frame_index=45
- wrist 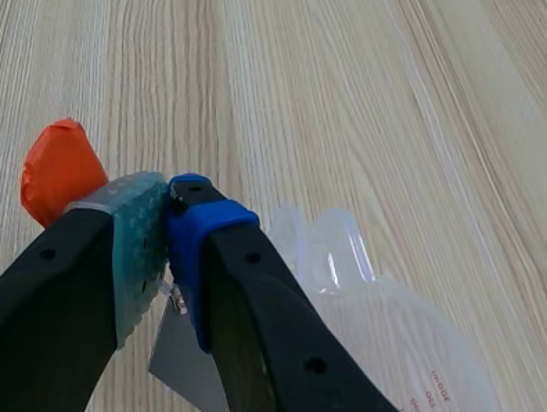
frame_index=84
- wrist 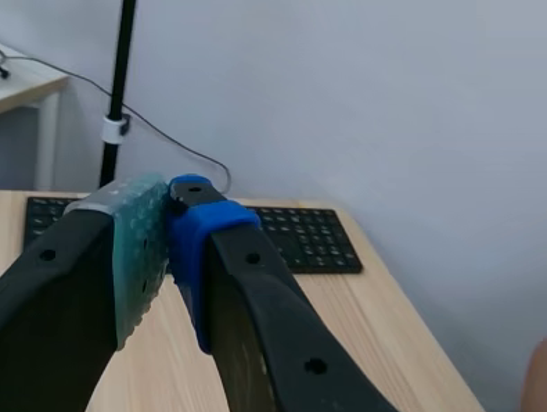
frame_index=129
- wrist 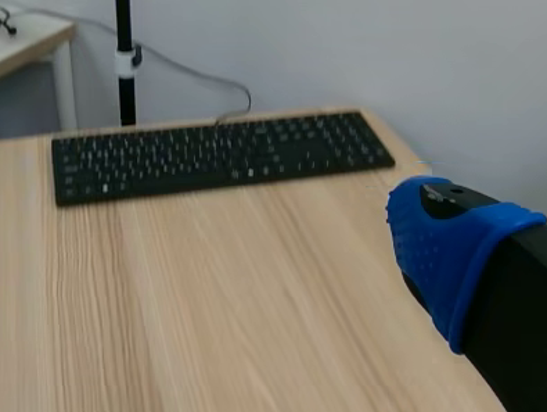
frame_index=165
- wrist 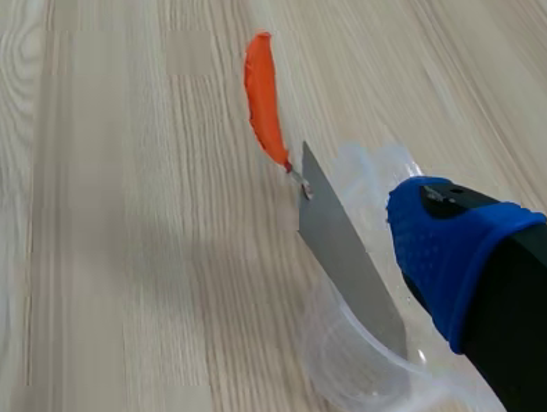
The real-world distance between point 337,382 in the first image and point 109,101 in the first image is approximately 29 cm.
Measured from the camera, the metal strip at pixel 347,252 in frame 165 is 23 cm away.
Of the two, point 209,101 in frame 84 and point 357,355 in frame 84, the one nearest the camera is point 357,355 in frame 84.
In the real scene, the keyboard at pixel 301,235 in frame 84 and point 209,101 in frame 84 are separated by 26 cm, point to point.
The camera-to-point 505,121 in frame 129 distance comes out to 73 cm.
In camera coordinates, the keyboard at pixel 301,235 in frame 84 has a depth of 71 cm.
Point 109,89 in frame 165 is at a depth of 36 cm.
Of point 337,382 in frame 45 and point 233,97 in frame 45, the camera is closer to point 337,382 in frame 45.
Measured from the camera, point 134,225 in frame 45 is 11 cm away.
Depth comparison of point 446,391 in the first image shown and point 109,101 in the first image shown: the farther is point 109,101 in the first image shown.
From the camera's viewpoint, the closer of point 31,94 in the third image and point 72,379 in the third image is point 72,379 in the third image.
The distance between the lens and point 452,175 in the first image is 36 cm.
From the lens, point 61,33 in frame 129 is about 90 cm away.
